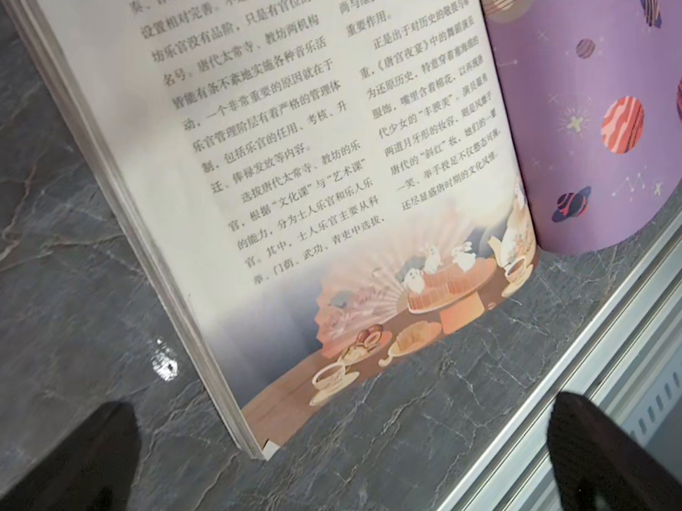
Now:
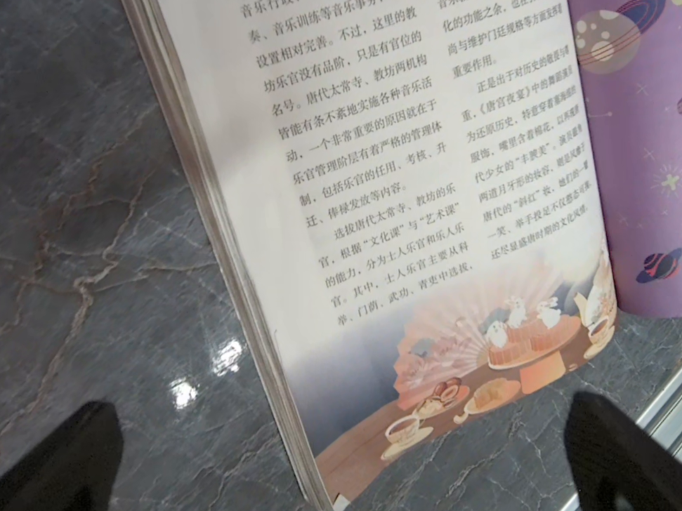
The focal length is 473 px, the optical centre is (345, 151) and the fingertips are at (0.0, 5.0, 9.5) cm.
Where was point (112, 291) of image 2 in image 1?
[16, 269]
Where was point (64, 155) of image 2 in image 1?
out of view
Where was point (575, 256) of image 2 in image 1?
[486, 201]
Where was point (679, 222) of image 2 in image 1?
[586, 161]
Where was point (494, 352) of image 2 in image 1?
[413, 297]
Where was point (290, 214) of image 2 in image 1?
[194, 181]
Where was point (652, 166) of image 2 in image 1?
[557, 109]
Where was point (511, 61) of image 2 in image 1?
[406, 16]
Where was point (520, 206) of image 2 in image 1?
[427, 157]
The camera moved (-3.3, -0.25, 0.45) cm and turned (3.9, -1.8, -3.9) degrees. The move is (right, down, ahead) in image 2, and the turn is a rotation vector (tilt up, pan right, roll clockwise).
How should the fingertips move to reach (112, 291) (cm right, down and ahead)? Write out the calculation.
In image 1: (16, 269)
Lens distortion: small
Corrected for the turn = (16, 269) rotated by (-3.9, 1.8, 3.9) degrees = (24, 279)
Disparity in x = 24 − 112 = -88 px
Pixels from centre = 24 − 345 = -321 px
Depth = (focal length × move right − pixels from centre × move ahead) / disparity = (473 × (-3.3) − (-321) × 0.45) / (-88) = (-1560.9 − (-144.45)) / (-88) = -1416.45 / (-88) = 16.1 cm
Right of the camera ≈ -7.9 cm
Down from the camera ≈ 4.5 cm
From the fingertips = (right, down, depth) − fingertips = (-7.9, 4.5, 16.1) − (0.0, 5.0, 9.5) = (-7.9, -0.5, 6.6) cm
Is that point where the fingertips would close? no
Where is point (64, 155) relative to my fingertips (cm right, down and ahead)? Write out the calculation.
In image 1: out of view, so can't triangulate
Depth ≈ 15.0 cm
Right of the camera = (x − centre x) × depth / focal length = (64 − 345) × 15.0 / 473 = -8.9 cm
Down from the camera = (y − centre y) × depth / focal length = (155 − 151) × 15.0 / 473 = 0.1 cm
From the fingertips = (right, down, depth) − fingertips = (-8.9, 0.1, 15.0) − (0.0, 5.0, 9.5) = (-8.9, -4.9, 5.5) cm
Is that point where the fingertips would close? no
